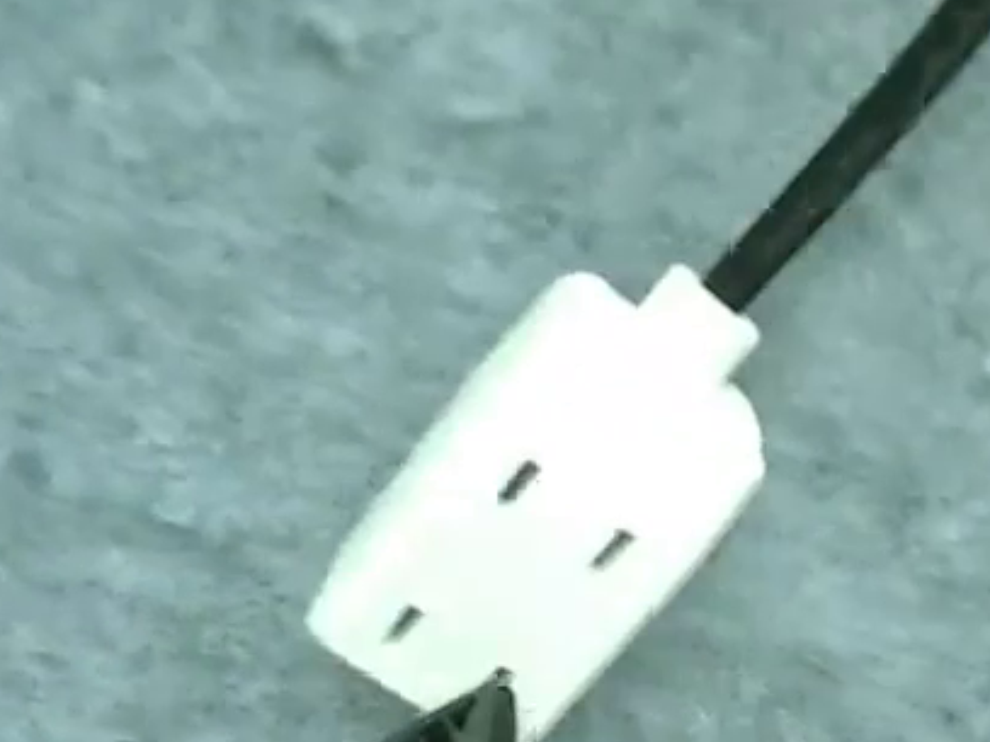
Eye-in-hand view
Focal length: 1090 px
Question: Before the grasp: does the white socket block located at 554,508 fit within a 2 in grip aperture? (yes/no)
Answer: yes

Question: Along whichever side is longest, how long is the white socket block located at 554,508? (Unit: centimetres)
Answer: 5.6 cm

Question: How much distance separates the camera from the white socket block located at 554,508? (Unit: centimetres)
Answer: 11.4 cm

